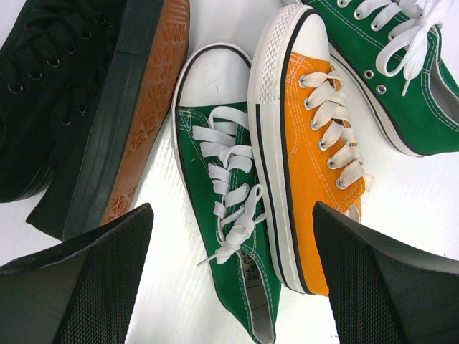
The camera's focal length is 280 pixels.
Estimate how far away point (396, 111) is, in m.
0.25
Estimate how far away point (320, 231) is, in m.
0.13
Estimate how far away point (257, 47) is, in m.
0.21
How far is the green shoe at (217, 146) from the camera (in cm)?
24.1
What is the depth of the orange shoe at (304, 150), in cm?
22.1
